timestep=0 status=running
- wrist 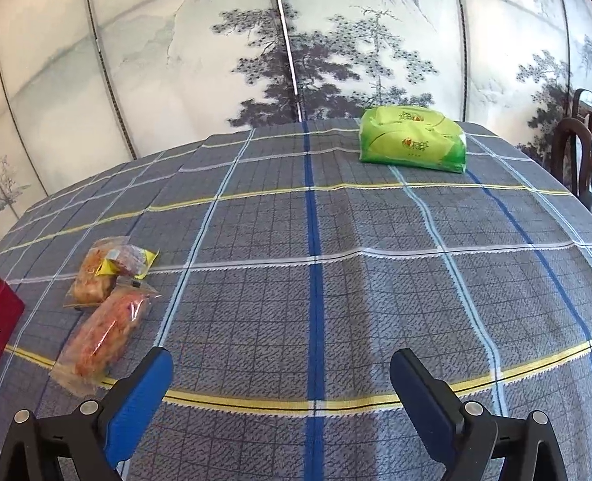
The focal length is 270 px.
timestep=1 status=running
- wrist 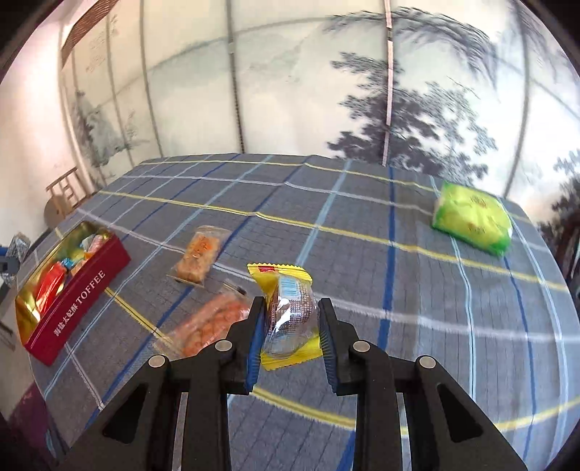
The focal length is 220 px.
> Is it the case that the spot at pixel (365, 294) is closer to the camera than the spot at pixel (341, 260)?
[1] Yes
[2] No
[1]
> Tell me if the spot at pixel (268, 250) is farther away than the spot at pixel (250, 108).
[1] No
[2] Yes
[1]
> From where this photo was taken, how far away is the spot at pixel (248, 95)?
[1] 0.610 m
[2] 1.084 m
[1]
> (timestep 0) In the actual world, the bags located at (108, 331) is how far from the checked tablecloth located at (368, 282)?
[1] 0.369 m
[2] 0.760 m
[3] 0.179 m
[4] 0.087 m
[3]
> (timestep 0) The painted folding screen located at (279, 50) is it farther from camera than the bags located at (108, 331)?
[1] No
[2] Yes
[2]
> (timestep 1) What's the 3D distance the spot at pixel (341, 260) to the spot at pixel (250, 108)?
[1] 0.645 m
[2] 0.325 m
[1]
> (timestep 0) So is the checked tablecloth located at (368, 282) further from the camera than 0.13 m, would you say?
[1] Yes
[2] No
[1]
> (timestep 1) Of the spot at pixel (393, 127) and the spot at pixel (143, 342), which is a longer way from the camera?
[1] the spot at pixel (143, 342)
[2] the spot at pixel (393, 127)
[2]
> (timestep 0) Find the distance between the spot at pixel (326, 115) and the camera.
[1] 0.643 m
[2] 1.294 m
[1]
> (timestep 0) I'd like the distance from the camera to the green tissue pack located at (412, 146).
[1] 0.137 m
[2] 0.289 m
[2]
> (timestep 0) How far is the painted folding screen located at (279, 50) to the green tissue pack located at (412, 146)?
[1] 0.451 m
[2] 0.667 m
[1]
